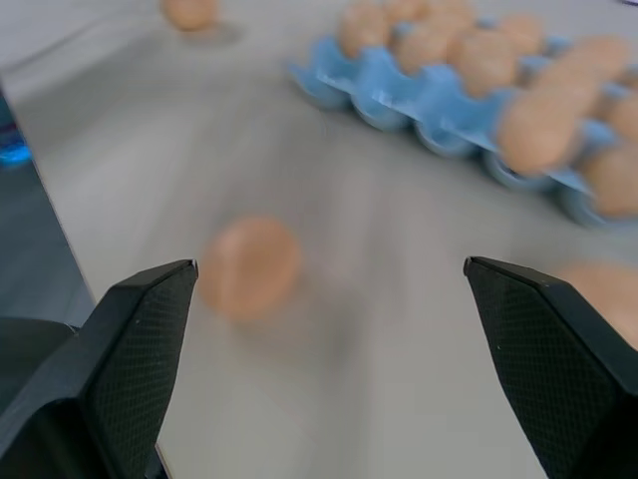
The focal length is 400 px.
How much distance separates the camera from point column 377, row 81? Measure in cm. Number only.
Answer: 25.8
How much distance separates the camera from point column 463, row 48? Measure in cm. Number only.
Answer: 24.5
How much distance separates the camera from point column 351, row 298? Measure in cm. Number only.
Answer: 18.8
